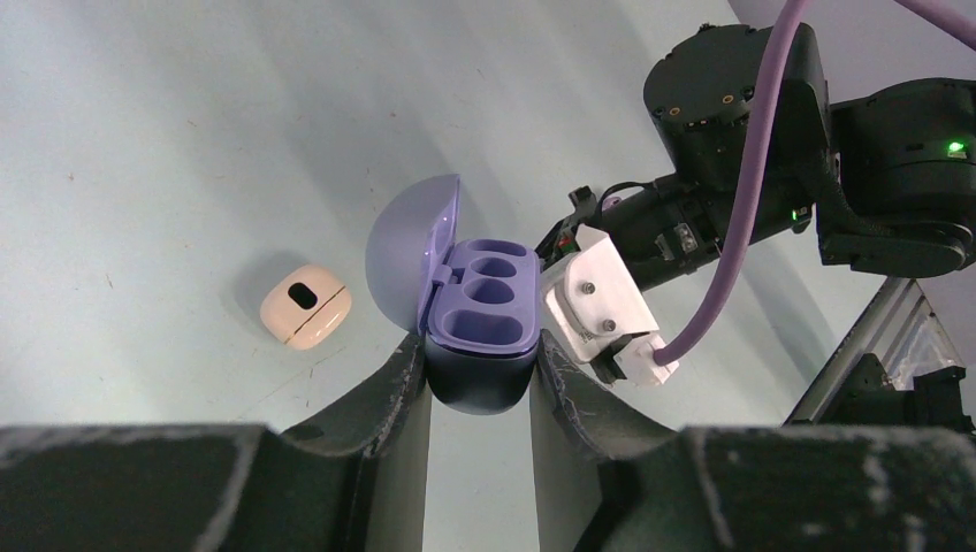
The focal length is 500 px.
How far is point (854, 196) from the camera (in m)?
0.230
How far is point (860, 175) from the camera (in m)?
0.229
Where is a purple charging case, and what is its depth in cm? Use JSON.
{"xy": [456, 290], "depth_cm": 12.7}
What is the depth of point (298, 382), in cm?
32.2
